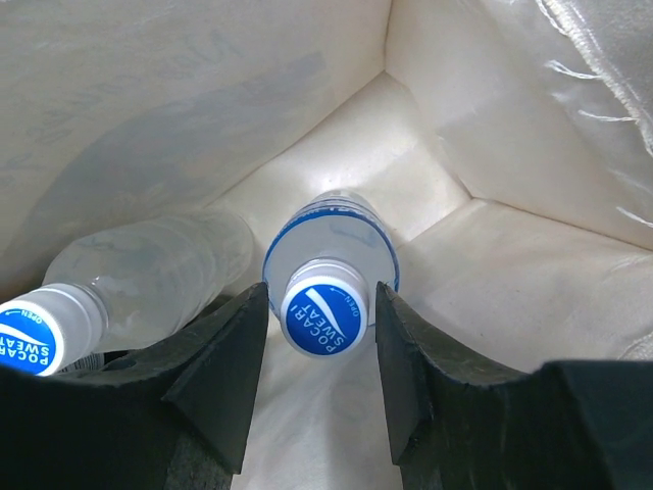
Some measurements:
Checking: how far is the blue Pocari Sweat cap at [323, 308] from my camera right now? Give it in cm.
Roughly 12.9 cm from the viewpoint.
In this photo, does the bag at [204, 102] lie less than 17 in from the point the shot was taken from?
Yes.
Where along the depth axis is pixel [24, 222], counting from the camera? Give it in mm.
Roughly 182 mm from the viewpoint.
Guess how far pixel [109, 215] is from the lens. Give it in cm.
Its depth is about 24.5 cm.
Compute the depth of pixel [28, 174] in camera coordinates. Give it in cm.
16.0 cm, roughly.
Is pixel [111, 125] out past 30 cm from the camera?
No.
